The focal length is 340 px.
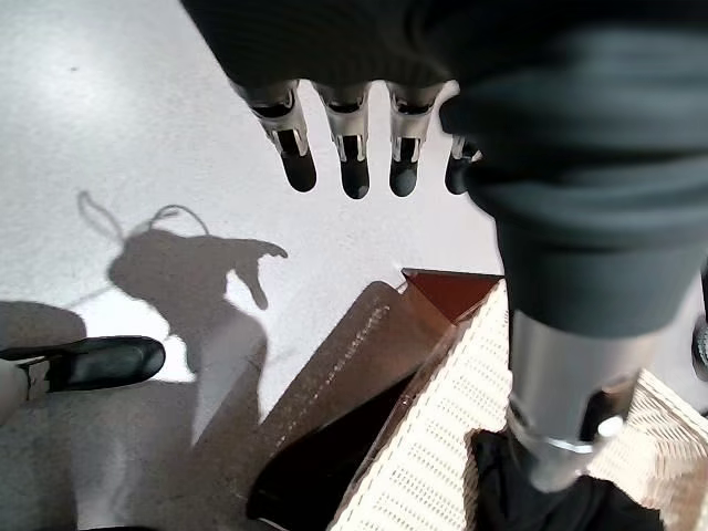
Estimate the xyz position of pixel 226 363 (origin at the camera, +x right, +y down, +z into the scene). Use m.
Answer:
(-0.222, 0.128, 0.568)

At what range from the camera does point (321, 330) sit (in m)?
0.640

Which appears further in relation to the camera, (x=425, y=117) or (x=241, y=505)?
(x=241, y=505)

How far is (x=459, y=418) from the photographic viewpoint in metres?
0.414

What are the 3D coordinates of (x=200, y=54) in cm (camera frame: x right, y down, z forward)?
(-25.3, -36.3, 54.6)

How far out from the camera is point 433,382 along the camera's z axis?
36.3 centimetres

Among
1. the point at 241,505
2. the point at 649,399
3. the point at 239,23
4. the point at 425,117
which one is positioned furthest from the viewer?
the point at 241,505

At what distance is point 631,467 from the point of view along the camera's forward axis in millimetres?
486

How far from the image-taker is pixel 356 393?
0.672 m

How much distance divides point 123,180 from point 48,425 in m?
0.351

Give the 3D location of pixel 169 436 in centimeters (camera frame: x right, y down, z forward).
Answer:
(-29.3, 23.1, 53.1)

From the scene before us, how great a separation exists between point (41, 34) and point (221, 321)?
18.47 inches

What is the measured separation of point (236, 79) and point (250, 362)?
1.827ft

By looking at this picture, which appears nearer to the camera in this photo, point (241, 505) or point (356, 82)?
point (356, 82)

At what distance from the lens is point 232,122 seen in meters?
0.566

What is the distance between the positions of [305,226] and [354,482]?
0.424m

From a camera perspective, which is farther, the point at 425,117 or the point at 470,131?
the point at 425,117

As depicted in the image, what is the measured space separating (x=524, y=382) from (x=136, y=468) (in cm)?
62.3

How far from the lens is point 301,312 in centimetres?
62.4

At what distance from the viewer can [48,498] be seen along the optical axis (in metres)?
0.460

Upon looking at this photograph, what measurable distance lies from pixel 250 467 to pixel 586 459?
24.23 inches

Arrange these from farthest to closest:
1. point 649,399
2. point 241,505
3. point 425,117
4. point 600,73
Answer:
point 241,505, point 649,399, point 425,117, point 600,73

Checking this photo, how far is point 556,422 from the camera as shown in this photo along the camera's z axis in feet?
0.240
